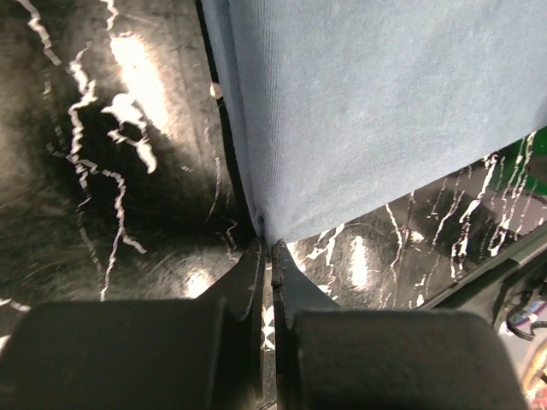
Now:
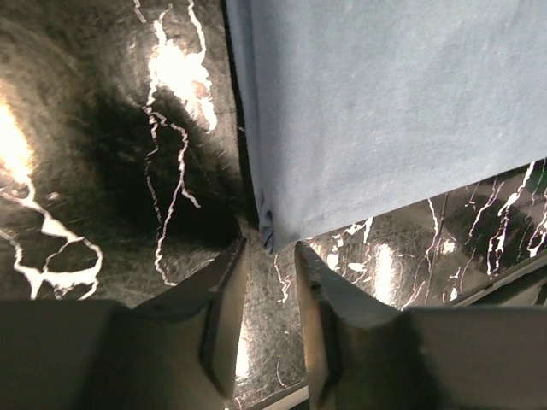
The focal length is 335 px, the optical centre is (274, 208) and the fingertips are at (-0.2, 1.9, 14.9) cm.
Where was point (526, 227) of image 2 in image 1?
[486, 230]
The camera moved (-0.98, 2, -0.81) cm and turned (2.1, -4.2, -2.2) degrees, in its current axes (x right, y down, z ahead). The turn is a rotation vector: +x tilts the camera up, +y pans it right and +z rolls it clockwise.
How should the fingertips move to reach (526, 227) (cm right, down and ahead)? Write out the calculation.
Same point in image 1: (486, 230)
Lens distortion: small
With the camera's turn undone = (486, 230) rotated by (-2.1, 4.2, 2.2) degrees = (522, 253)
Disparity in y = 253 − 227 = 26 px
Pixels from centre = 253 − 208 = 45 px
Depth = (focal length × move down − pixels from centre × move ahead) ÷ disparity = (335 × 2 − 45 × (-0.81)) ÷ 26 = (670 − (-36.45)) ÷ 26 = 706.45 ÷ 26 = 27.2 cm
Right of the camera ≈ 20.8 cm
Down from the camera ≈ 1.6 cm
From the fingertips = (right, down, depth) − fingertips = (20.8, 1.6, 27.2) − (-0.2, 1.9, 14.9) = (21.0, -0.3, 12.3) cm
Between the fingers? no
